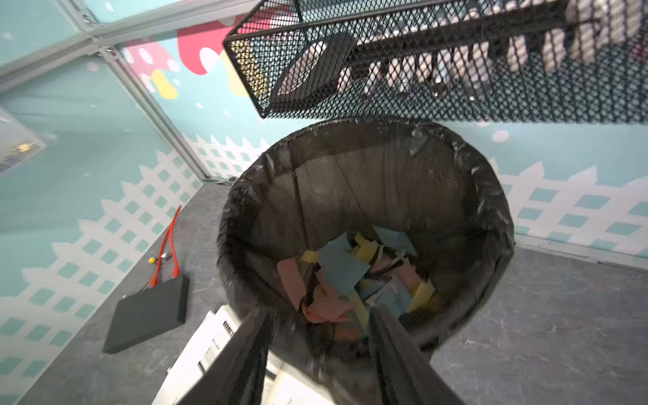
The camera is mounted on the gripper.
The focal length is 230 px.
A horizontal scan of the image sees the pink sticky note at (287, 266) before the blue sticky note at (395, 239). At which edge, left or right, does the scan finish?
right

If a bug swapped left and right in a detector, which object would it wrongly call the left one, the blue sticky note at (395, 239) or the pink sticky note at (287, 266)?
the blue sticky note

